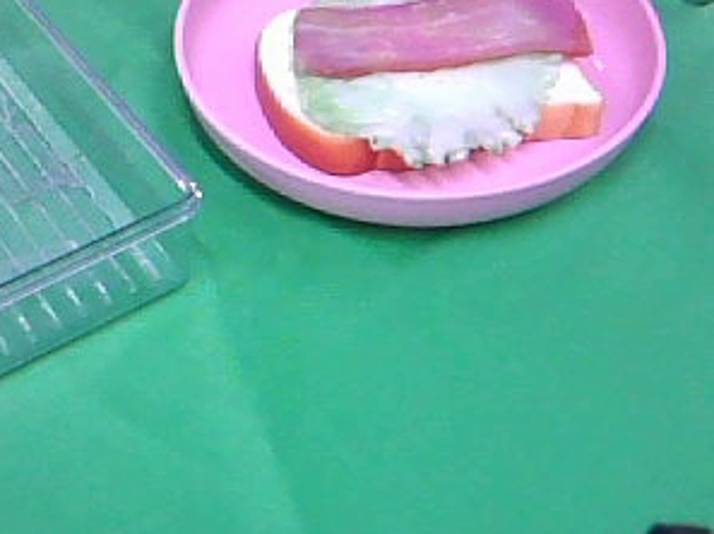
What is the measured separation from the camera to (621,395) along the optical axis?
43.9cm

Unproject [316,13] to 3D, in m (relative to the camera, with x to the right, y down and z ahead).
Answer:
(-0.019, -0.113, 0.533)

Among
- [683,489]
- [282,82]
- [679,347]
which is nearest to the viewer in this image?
[683,489]

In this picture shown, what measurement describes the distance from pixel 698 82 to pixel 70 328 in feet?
1.001

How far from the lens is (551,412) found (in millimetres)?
433

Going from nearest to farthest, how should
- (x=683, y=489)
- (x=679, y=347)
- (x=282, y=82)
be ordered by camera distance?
1. (x=683, y=489)
2. (x=679, y=347)
3. (x=282, y=82)

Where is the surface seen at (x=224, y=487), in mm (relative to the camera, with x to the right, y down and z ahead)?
(-45, 76, 403)

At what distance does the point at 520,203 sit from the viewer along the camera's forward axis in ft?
1.553

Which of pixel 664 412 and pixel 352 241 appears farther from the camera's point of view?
pixel 352 241

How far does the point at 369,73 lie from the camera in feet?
1.676

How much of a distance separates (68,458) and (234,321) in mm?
84

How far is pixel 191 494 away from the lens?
400 mm

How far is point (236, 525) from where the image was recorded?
0.394 m

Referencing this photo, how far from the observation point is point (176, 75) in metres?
0.545

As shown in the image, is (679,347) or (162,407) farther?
(679,347)

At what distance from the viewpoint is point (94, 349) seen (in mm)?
438

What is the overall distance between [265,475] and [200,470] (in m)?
0.023

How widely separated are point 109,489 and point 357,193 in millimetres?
147

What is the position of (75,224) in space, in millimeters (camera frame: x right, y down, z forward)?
(-115, -17, 478)

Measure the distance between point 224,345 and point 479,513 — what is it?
0.113 metres

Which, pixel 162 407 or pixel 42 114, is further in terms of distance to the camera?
pixel 42 114

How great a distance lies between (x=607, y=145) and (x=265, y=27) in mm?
161

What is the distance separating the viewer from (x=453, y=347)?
0.449 meters
